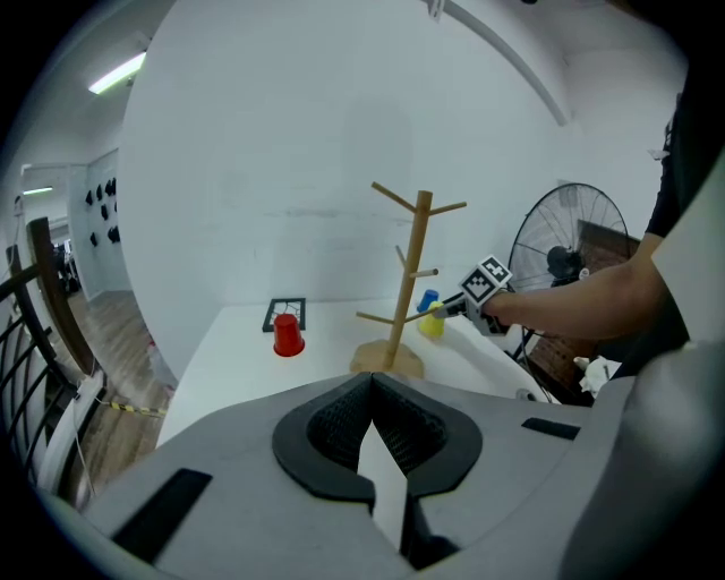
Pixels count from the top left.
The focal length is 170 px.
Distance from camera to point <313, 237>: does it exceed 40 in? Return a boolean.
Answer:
False
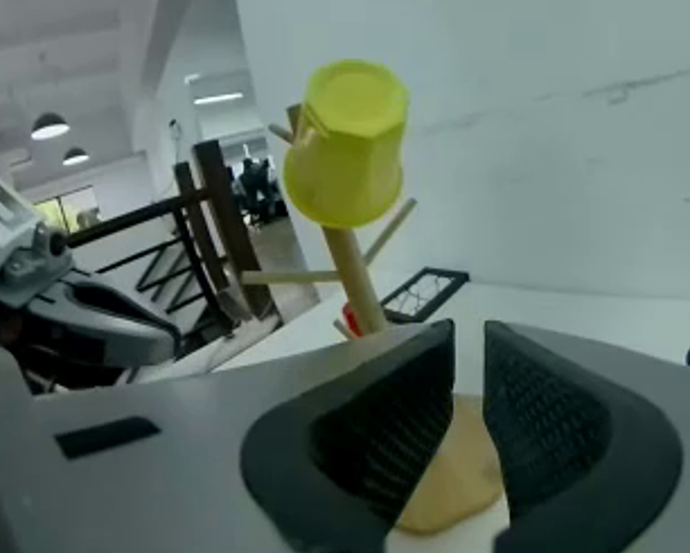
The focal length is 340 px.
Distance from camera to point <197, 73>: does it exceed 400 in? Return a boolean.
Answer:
False
